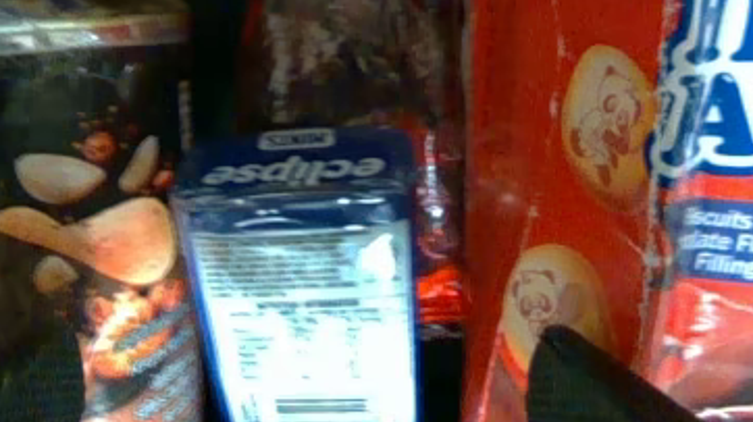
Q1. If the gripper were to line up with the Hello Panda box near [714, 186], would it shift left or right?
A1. right

